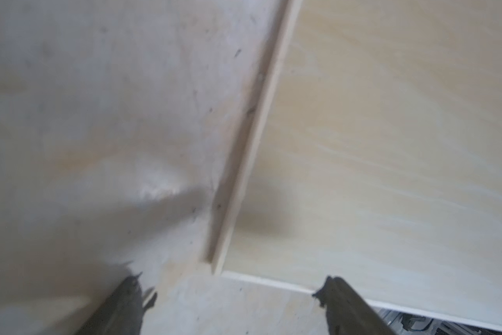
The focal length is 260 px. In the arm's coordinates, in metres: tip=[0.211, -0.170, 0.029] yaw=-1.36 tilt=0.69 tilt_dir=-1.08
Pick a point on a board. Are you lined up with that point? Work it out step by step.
Board: at (414, 180)
Going straight down, the gripper lands at: (201, 258)
Gap right in the picture ≈ 0.100 m
Gap up in the picture ≈ 0.018 m
Picture right, in the arm's axes = (cos(yaw), sin(yaw)) = (cos(-1.36), sin(-1.36)) = (0.209, -0.978)
Picture up, in the arm's axes = (-sin(yaw), cos(yaw)) = (0.978, 0.209)
Move = gap right * picture right + gap up * picture up = 0.100 * (0.209, -0.978) + 0.018 * (0.978, 0.209) = (0.039, -0.094) m
New position = tip + move = (0.211, -0.170) + (0.039, -0.094) = (0.250, -0.264) m
Distance to move = sqrt(0.039^2 + (-0.094)^2) = 0.102 m
Lined up (within 0.02 m)? 0.102 >= 0.02, so no
